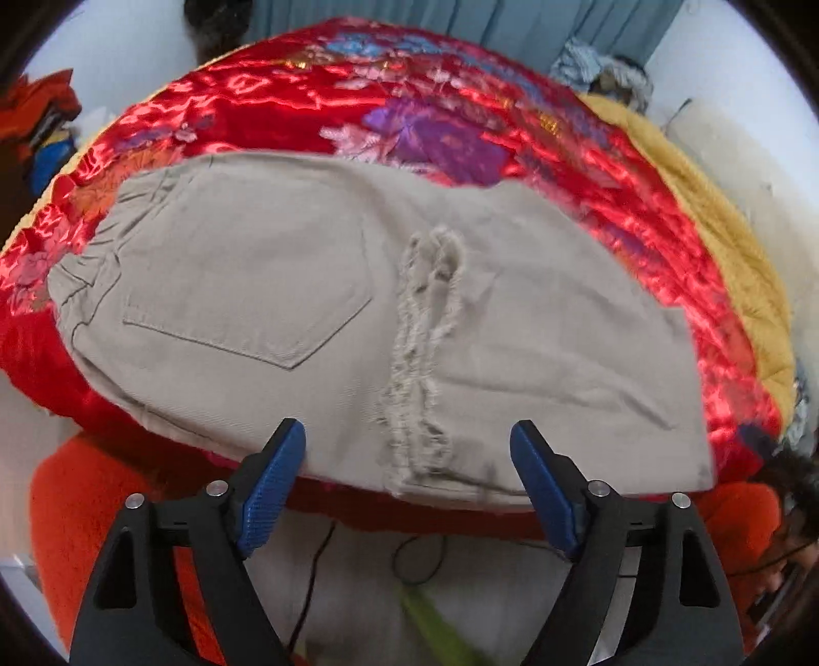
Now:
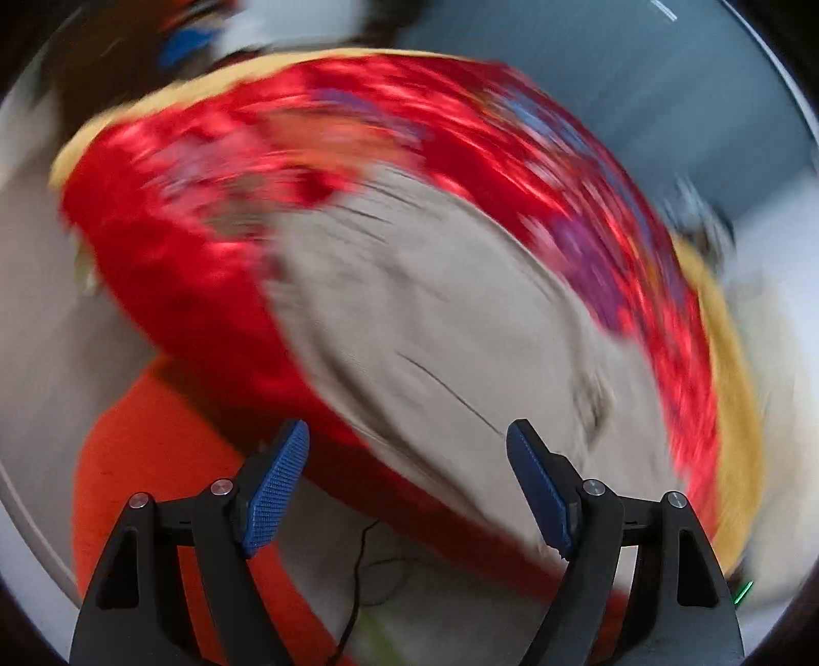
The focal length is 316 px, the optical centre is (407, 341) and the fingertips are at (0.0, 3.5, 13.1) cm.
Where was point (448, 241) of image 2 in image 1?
[188, 200]
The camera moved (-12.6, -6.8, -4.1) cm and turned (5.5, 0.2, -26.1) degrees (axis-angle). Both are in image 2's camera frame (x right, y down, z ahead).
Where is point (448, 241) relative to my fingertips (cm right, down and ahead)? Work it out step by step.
In image 1: (188, 200)
Lens distortion: too large to triangulate
Depth ~ 22.2 cm
Right of the camera ~ 3.0 cm
Down from the camera ~ -7.3 cm
Offset = (right, down, depth) - fingertips = (3.0, -7.3, 22.2) - (0.0, 3.5, 13.1) = (3.0, -10.8, 9.1) cm
Between the fingers? no
